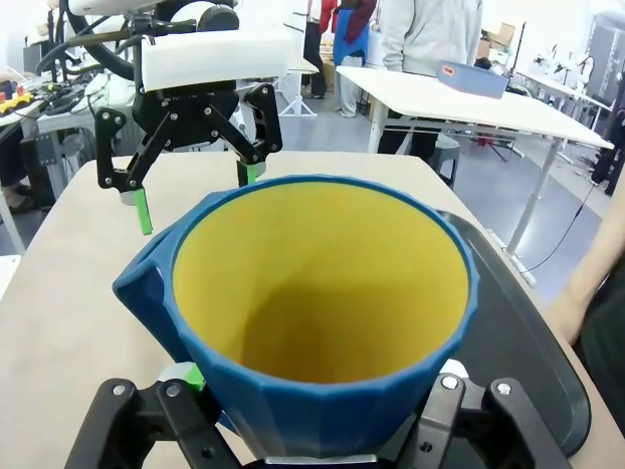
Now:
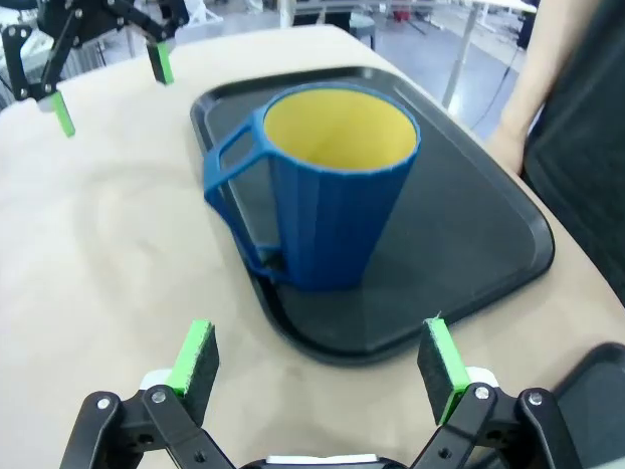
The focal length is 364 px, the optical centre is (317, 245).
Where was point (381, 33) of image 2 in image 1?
[464, 157]
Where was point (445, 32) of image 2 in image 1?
[525, 161]
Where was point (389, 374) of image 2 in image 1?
out of view
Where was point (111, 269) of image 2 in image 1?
[153, 371]
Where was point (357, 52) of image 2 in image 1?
[437, 192]
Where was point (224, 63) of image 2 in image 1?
hidden
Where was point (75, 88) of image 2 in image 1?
[159, 166]
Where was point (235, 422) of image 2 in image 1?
out of view
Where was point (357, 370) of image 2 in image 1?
out of view
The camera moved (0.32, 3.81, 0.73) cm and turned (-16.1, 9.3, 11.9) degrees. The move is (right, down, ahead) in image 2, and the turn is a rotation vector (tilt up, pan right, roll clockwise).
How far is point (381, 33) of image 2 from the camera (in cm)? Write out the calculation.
Match in image 1: (464, 157)
Lens distortion: too large to triangulate
Depth ≈ 277.9 cm
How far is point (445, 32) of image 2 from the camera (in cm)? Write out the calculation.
Match in image 1: (525, 161)
Lens distortion: too large to triangulate
Depth ≈ 303.5 cm
